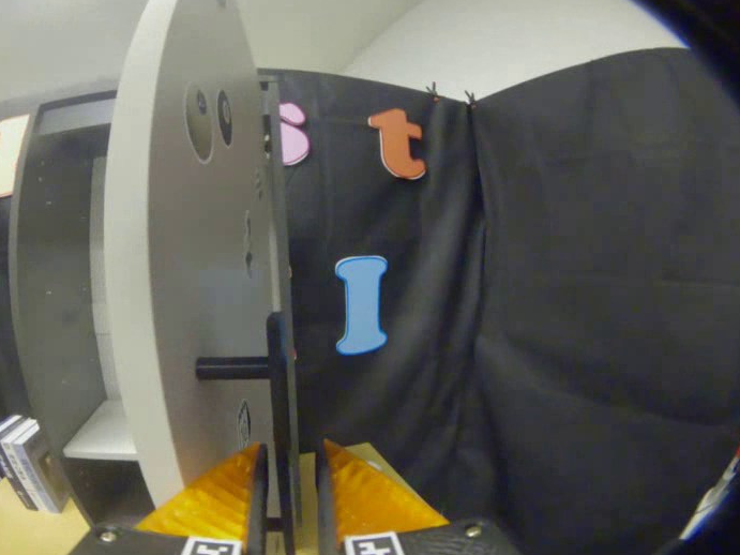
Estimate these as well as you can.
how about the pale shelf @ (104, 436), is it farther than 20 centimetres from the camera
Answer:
Yep
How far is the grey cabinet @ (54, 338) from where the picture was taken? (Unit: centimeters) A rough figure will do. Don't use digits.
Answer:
Thirty-six centimetres
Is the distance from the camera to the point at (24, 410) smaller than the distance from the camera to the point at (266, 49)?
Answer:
Yep
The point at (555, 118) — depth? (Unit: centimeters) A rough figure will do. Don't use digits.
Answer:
Seventy-five centimetres
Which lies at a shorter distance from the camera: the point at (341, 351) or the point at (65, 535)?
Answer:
The point at (65, 535)
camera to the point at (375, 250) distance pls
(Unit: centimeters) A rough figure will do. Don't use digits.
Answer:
Eighty-eight centimetres
